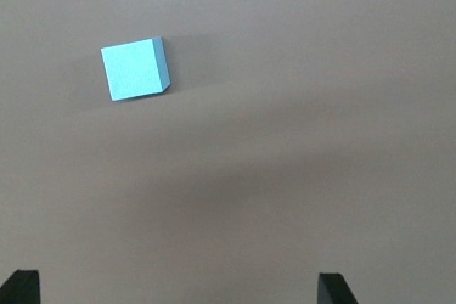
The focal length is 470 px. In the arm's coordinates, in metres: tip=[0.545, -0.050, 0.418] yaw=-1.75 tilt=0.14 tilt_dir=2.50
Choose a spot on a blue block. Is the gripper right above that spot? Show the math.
Blue block: pixel (135, 65)
Spot straight below the gripper: (223, 80)
Gap right in the image: about -0.094 m
Gap up in the image: about 0.029 m
Image right, in the arm's axes = (cos(yaw), sin(yaw)) = (cos(-1.75), sin(-1.75)) = (-0.178, -0.984)
Image up, in the arm's axes = (-sin(yaw), cos(yaw)) = (0.984, -0.178)
Move = gap right * image right + gap up * image up = -0.094 * (-0.178, -0.984) + 0.029 * (0.984, -0.178) = (0.045, 0.087) m
Target = tip + move = (0.545, -0.050) + (0.045, 0.087) = (0.590, 0.037) m
Length of the move = sqrt(0.045^2 + 0.087^2) = 0.098 m
Lined up (within 0.02 m)? 0.098 >= 0.02, so no
